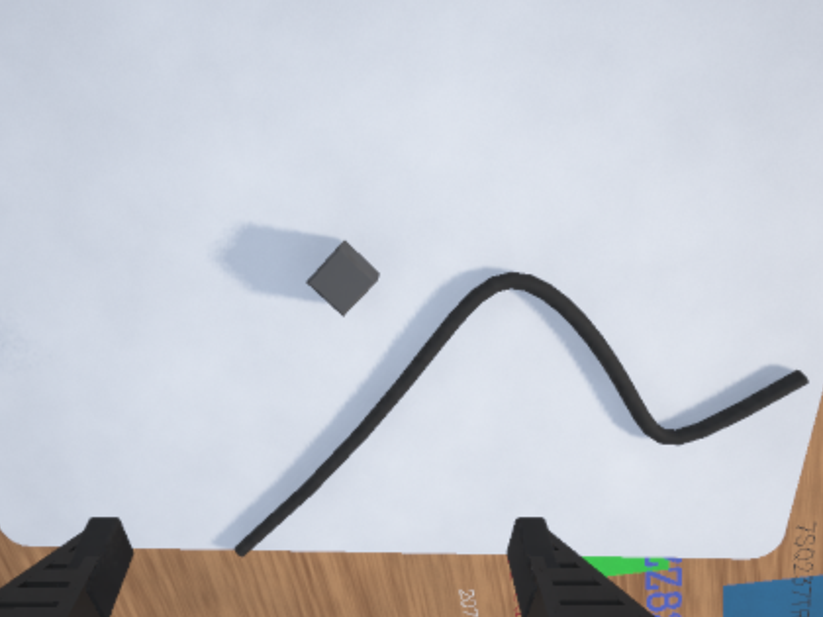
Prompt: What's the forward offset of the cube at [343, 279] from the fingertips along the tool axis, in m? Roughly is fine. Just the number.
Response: 0.09

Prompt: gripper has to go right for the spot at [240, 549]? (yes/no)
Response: No

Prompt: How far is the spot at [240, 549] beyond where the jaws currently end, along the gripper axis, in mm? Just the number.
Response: 63

